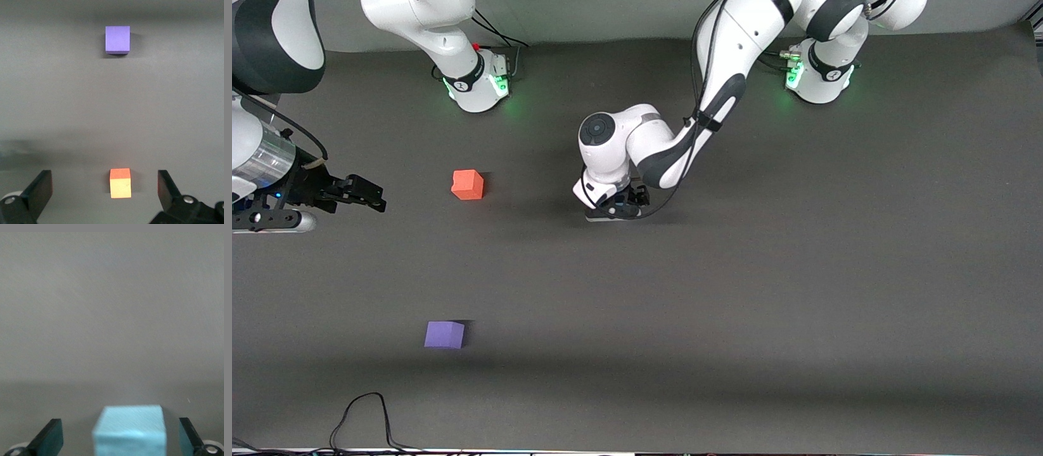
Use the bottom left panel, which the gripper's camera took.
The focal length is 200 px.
The lateral shift required before the jaws line up with the blue block seen at (x=129, y=443) is 0.7 cm to the right.
